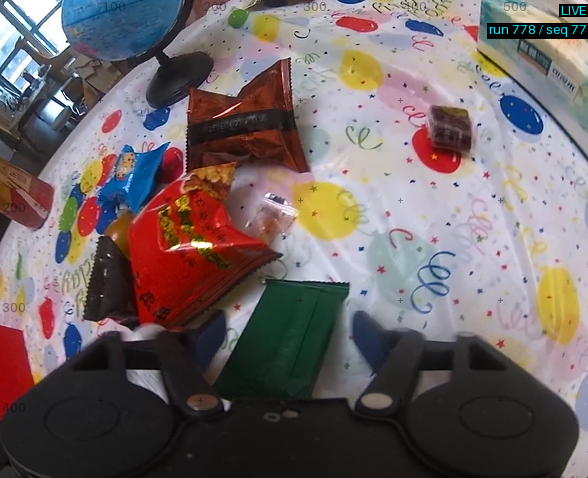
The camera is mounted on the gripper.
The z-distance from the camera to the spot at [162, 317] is 15.8 cm.
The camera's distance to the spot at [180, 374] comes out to 6.5 cm.
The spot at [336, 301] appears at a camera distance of 16.7 cm.
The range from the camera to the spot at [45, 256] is 28.9 cm.
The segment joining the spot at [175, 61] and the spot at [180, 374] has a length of 36.4 cm.
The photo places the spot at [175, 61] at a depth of 29.7 cm.
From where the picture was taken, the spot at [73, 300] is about 24.4 cm away.
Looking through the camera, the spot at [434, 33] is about 22.6 cm away.
